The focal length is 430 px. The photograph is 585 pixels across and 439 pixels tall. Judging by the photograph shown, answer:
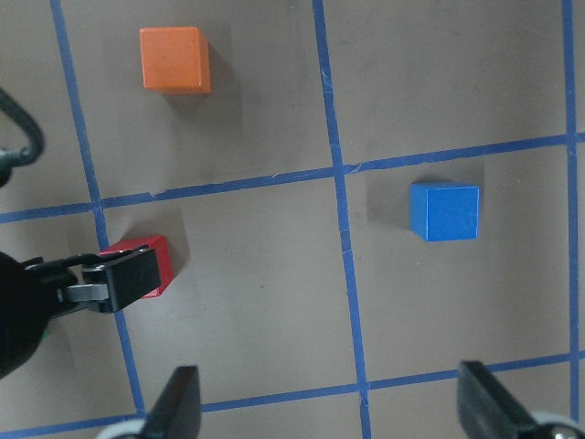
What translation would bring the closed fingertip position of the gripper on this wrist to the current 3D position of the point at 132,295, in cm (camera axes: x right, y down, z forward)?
(-12.1, -0.6, 12.9)

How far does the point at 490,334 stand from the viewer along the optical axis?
462 millimetres

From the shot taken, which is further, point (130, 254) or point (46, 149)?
point (46, 149)

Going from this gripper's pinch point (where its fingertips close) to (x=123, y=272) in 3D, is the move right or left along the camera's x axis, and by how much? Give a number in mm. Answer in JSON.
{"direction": "left", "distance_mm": 125}

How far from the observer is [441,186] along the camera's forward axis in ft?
1.29

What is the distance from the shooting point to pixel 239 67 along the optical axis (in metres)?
0.41

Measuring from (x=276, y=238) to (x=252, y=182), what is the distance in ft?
0.20

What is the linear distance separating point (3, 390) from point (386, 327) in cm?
42.4

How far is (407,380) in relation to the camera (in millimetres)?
470

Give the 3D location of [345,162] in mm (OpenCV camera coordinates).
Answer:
(51, -57, 426)

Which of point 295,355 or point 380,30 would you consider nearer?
point 380,30

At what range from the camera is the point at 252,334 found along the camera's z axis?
1.497 feet

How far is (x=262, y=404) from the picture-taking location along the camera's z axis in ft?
1.55

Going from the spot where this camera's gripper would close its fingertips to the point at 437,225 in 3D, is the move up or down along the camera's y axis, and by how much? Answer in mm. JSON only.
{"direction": "up", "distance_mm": 52}

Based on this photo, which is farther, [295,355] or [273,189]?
[295,355]

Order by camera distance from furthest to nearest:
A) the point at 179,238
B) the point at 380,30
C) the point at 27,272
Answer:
1. the point at 179,238
2. the point at 380,30
3. the point at 27,272

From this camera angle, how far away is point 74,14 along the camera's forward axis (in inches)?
15.61

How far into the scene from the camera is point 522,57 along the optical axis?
412mm

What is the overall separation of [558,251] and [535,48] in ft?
0.68

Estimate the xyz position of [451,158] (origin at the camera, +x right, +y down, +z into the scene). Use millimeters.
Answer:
(157, -61, 428)

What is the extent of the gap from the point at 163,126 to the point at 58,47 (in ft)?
0.40

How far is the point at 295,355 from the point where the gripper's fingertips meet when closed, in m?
0.32

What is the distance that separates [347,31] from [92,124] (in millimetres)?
262

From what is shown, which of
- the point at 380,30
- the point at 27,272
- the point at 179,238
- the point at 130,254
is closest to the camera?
the point at 27,272

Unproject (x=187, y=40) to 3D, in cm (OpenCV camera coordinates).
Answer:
(-8.9, -15.0, 35.7)

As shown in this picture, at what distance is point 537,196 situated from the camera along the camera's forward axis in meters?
0.44

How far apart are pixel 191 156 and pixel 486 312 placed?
0.35m
